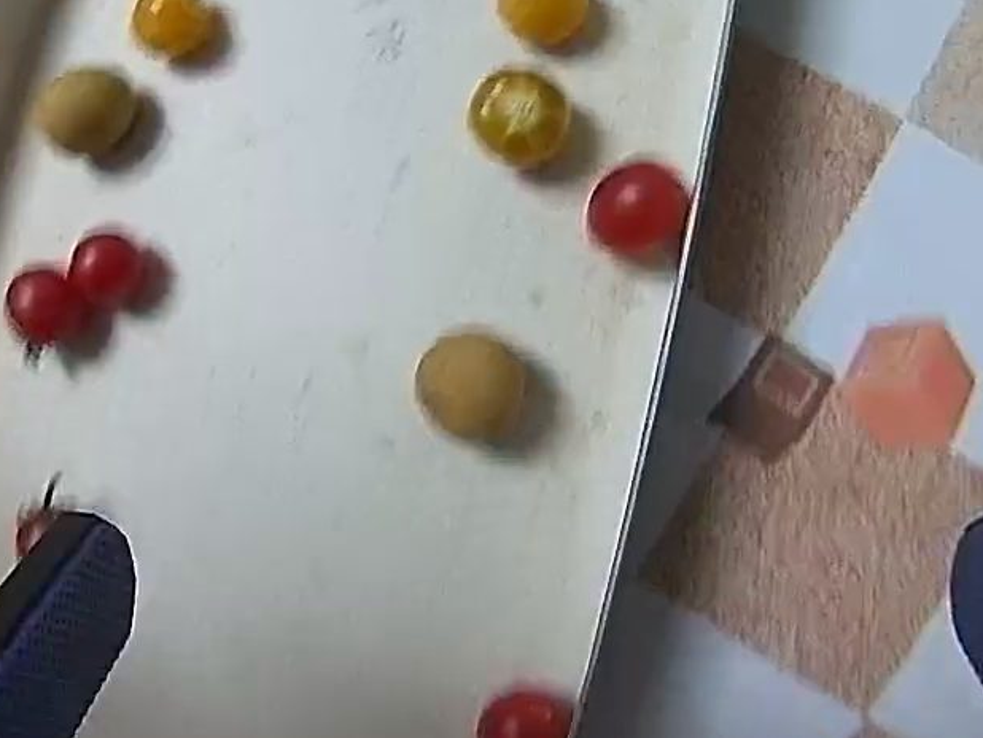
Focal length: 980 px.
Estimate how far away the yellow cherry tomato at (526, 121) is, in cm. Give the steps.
Real size ≈ 2.3 cm
Edge pixels: (484, 79), (556, 151)
Size in pixels = sqrt((556 - 484)^2 + (151 - 79)^2) = 102 px
Depth = focal length * real size / size in pixels = 980 * 2.3 / 102 = 22.1 cm
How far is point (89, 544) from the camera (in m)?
0.098
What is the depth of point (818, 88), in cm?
23.0
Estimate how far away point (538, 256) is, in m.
0.229
